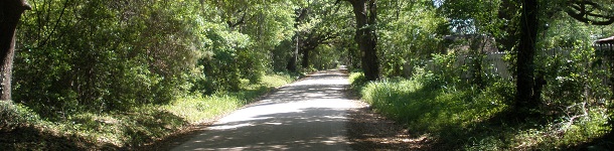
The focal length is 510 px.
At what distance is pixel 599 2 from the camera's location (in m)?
18.9

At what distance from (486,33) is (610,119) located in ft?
21.3

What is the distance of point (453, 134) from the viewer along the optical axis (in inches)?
361

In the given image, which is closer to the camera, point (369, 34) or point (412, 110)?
point (412, 110)

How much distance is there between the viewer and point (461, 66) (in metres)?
13.0

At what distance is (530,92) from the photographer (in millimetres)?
8852

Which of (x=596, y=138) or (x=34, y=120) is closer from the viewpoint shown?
(x=596, y=138)

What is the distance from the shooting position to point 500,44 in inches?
494

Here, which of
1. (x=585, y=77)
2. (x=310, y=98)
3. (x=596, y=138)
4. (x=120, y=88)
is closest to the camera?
(x=596, y=138)

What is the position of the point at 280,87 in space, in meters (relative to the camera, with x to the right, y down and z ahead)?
(-1.73, 0.75, 33.25)

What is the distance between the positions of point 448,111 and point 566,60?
2.73 m

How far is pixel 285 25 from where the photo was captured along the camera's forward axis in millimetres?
37812

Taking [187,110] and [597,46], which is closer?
[597,46]

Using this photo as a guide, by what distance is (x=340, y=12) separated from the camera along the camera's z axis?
3494 cm

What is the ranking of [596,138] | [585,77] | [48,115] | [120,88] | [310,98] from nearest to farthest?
1. [596,138]
2. [585,77]
3. [48,115]
4. [120,88]
5. [310,98]

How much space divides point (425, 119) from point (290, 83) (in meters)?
28.2

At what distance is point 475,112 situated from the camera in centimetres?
1002

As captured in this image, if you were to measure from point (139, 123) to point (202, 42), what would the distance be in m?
6.12

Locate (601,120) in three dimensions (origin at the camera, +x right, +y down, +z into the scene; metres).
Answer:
(3.82, 0.58, 6.66)

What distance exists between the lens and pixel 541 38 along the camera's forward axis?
32.8 ft

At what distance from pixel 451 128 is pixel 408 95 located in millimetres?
6205

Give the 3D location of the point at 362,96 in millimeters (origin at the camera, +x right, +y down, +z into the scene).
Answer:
(2366, 874, 21734)

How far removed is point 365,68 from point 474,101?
1606cm
